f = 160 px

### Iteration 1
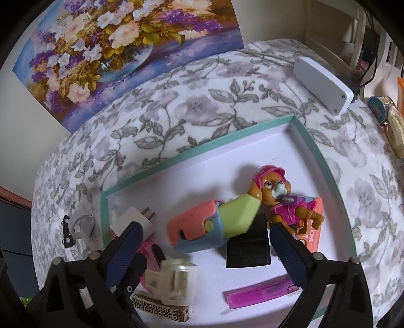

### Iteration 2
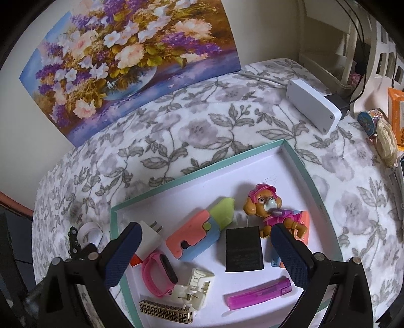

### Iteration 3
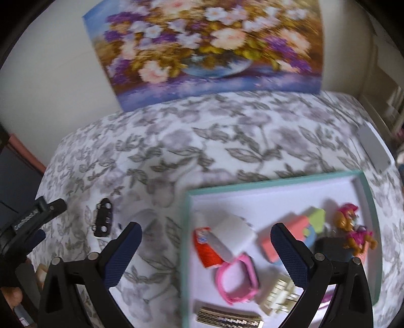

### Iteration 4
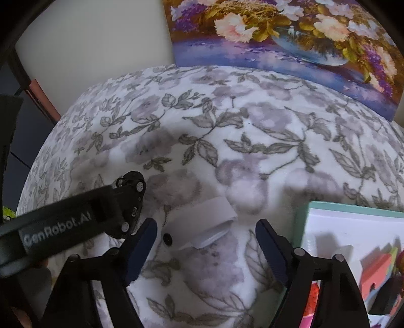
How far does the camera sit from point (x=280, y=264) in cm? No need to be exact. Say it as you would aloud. seven centimetres
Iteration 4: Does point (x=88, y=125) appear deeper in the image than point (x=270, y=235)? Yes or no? yes
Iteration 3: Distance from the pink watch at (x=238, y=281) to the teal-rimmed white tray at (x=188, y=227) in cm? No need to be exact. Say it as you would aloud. ten centimetres
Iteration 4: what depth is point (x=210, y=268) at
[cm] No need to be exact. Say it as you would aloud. twelve centimetres
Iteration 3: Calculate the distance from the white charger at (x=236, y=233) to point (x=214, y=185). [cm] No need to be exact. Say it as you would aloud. nine centimetres
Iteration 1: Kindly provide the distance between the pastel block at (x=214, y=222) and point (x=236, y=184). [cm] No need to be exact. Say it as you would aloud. six centimetres
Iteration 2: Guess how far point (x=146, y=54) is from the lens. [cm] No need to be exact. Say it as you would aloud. twenty-five centimetres
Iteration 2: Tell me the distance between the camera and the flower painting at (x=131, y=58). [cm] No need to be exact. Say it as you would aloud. twenty-five centimetres
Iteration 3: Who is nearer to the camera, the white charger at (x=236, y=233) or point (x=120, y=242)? point (x=120, y=242)
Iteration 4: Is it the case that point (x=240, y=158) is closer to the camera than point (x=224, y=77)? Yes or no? yes
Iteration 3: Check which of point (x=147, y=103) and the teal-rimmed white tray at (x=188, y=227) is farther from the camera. point (x=147, y=103)
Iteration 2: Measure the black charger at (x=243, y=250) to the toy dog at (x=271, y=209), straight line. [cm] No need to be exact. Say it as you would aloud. five centimetres
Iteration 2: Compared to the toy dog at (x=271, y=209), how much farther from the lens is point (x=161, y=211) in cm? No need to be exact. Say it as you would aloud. seven centimetres
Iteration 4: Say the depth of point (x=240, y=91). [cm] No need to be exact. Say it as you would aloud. twenty-two centimetres
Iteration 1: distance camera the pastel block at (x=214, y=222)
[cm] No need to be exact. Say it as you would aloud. thirteen centimetres
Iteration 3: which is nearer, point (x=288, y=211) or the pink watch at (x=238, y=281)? the pink watch at (x=238, y=281)
